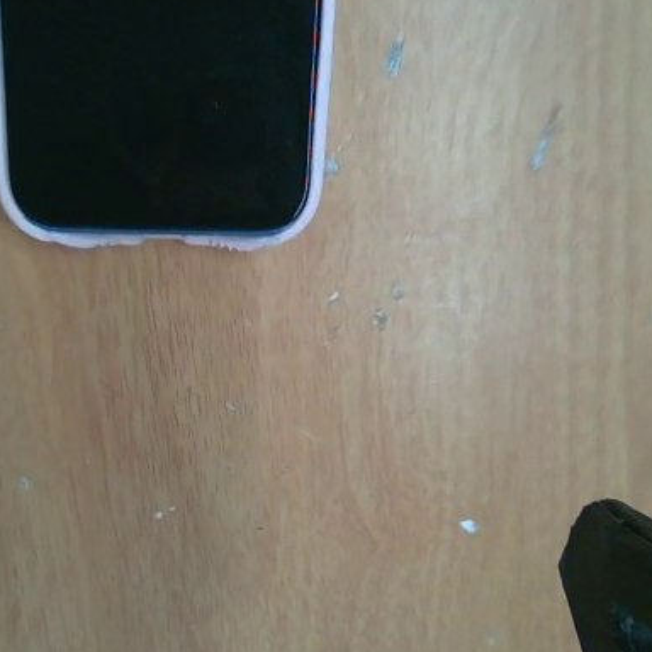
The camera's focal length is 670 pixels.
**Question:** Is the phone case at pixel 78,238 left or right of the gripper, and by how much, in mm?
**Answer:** That's 44 mm left.

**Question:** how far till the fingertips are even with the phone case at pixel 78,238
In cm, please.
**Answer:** It's 8.4 cm.

